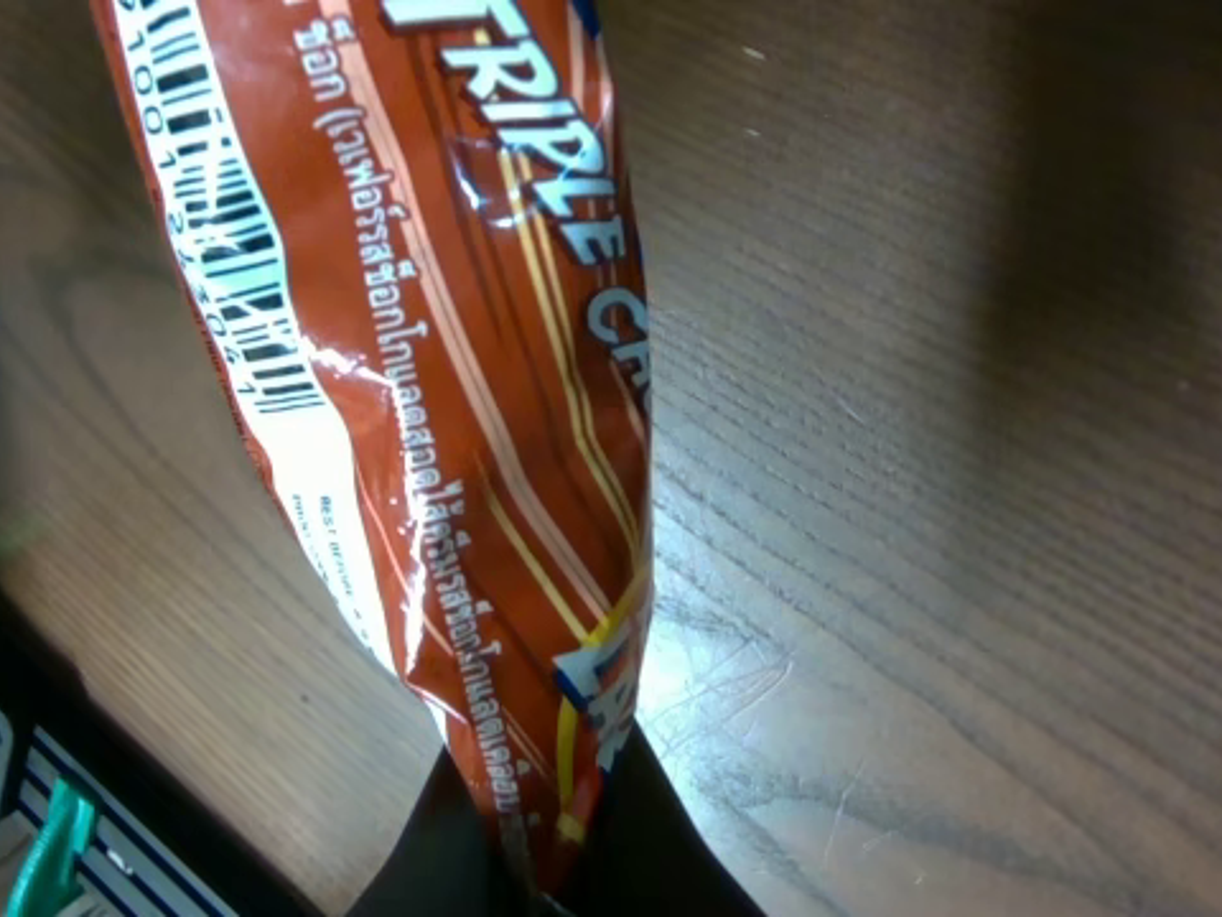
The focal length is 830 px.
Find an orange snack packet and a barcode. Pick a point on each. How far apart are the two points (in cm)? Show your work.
Orange snack packet: at (375, 136), depth ~ 4.8 cm
Barcode: at (217, 215), depth ~ 5.0 cm
Difference in the image plane ~ 1.1 cm
Depth difference = 5.0 - 4.8 = 0.2 cm
Total distance = sqrt(difference in the image plane**2 + depth difference**2) = sqrt(1.1**2 + 0.2**2) = 1.1 cm
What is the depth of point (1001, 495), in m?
0.19
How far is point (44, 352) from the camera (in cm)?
32.6
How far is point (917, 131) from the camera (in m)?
0.18
